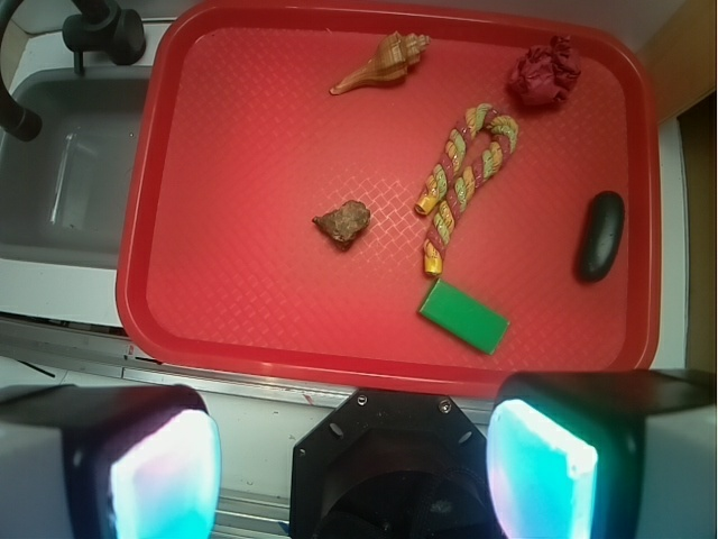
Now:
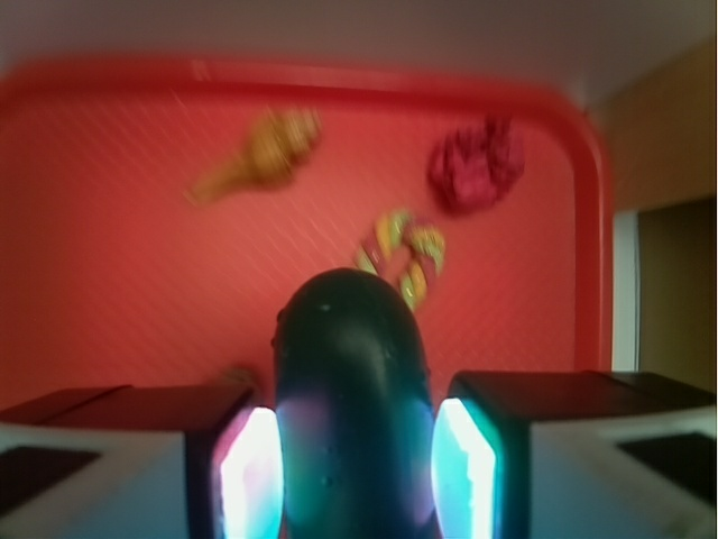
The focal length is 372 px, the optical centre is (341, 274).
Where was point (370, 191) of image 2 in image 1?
[462, 93]
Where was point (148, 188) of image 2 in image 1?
[303, 83]
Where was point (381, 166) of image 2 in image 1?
[471, 76]
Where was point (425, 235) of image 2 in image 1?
[503, 120]
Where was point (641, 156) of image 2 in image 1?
[673, 73]
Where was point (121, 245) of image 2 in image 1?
[281, 119]
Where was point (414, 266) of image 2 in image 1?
[493, 144]
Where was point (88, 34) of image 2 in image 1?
out of view
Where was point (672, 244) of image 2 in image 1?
[708, 149]
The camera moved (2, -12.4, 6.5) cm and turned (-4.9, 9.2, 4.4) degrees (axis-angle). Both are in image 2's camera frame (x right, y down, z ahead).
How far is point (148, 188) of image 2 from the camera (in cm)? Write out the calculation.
In image 1: (303, 83)
Lens distortion: small
Corrected for the turn = (303, 83) rotated by (4.9, -9.2, -4.4) degrees = (220, 40)
Disparity in y = 40 − 188 = -148 px
Pixels from centre = 40 − 274 = -234 px
Depth = (focal length × move down − pixels from centre × move ahead) ÷ disparity = (372 × (-12.4) − (-234) × 6.5) ÷ (-148) = (-4612.8 − (-1521)) ÷ (-148) = -3091.8 ÷ (-148) = 20.9 cm
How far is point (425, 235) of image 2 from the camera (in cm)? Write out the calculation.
In image 1: (503, 120)
Lens distortion: small
Corrected for the turn = (503, 120) rotated by (4.9, -9.2, -4.4) degrees = (428, 81)
Disparity in y = 81 − 235 = -154 px
Pixels from centre = 81 − 274 = -193 px
Depth = (focal length × move down − pixels from centre × move ahead) ÷ disparity = (372 × (-12.4) − (-193) × 6.5) ÷ (-154) = (-4612.8 − (-1254.5)) ÷ (-154) = -3358.3 ÷ (-154) = 21.8 cm
